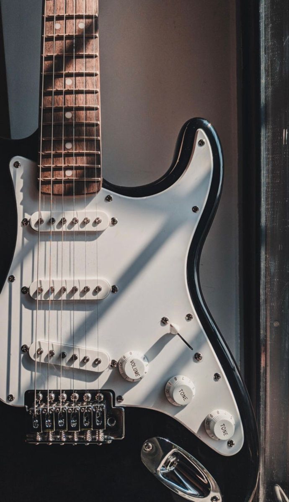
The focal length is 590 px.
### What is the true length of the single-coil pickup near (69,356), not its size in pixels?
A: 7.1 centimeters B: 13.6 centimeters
A: 7.1 centimeters

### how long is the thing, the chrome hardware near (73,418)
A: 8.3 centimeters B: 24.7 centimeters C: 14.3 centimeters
A: 8.3 centimeters

